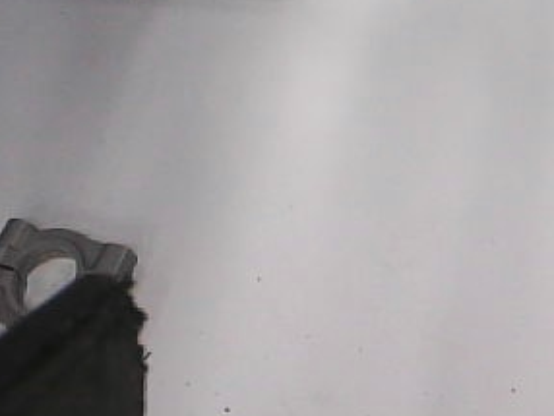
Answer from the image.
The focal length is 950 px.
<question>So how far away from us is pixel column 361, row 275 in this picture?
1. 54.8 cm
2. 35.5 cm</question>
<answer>2.</answer>
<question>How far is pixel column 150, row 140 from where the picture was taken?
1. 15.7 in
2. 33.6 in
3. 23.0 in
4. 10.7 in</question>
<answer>1.</answer>
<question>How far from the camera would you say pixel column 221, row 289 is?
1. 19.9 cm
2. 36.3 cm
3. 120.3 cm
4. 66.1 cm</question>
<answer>2.</answer>
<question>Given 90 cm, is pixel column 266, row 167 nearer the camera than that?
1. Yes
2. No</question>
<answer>1.</answer>
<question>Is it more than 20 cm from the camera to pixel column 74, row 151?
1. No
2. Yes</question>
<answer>2.</answer>
